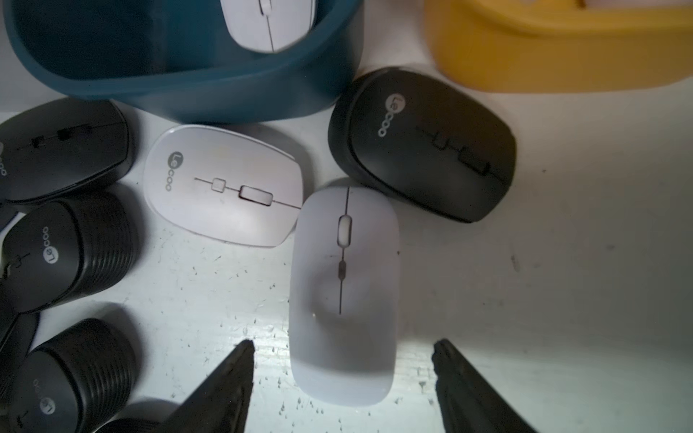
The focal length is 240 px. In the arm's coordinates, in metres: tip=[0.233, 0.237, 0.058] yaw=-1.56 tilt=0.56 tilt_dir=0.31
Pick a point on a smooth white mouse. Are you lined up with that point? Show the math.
Smooth white mouse: at (345, 266)
Where the gripper would land: (354, 328)
Offset right in the picture ≈ -0.005 m
Offset up in the picture ≈ 0.028 m
Picture right, in the arm's axes = (cos(yaw), sin(yaw)) = (cos(-1.56), sin(-1.56)) = (0.011, -1.000)
Picture up, in the arm's axes = (-sin(yaw), cos(yaw)) = (1.000, 0.011)
Move = offset right × picture right + offset up × picture up = -0.005 × (0.011, -1.000) + 0.028 × (1.000, 0.011) = (0.028, 0.005) m
Target = tip + move = (0.233, 0.237) + (0.028, 0.005) = (0.261, 0.242) m
Length of the move = √(0.028² + 0.005²) = 0.028 m
Lined up (within 0.02 m)? 0.028 ≥ 0.02, so no
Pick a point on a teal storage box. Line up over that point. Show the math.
Teal storage box: at (155, 55)
Where the gripper would land: (354, 328)
Offset right in the picture ≈ -0.135 m
Offset up in the picture ≈ 0.152 m
Picture right, in the arm's axes = (cos(yaw), sin(yaw)) = (cos(-1.56), sin(-1.56)) = (0.011, -1.000)
Picture up, in the arm's axes = (-sin(yaw), cos(yaw)) = (1.000, 0.011)
Move = offset right × picture right + offset up × picture up = -0.135 × (0.011, -1.000) + 0.152 × (1.000, 0.011) = (0.151, 0.137) m
Target = tip + move = (0.233, 0.237) + (0.151, 0.137) = (0.384, 0.374) m
Length of the move = √(0.151² + 0.137²) = 0.204 m
Lined up before moving (within 0.02 m)? 0.204 ≥ 0.02, so no
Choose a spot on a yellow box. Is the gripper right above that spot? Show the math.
Yellow box: at (504, 46)
Where the gripper would land: (354, 328)
Offset right in the picture ≈ 0.060 m
Offset up in the picture ≈ 0.110 m
Picture right, in the arm's axes = (cos(yaw), sin(yaw)) = (cos(-1.56), sin(-1.56)) = (0.011, -1.000)
Picture up, in the arm's axes = (-sin(yaw), cos(yaw)) = (1.000, 0.011)
Move = offset right × picture right + offset up × picture up = 0.060 × (0.011, -1.000) + 0.110 × (1.000, 0.011) = (0.111, -0.059) m
Target = tip + move = (0.233, 0.237) + (0.111, -0.059) = (0.344, 0.178) m
Length of the move = √(0.111² + (-0.059)²) = 0.126 m
Lined up (within 0.02 m)? 0.126 ≥ 0.02, so no
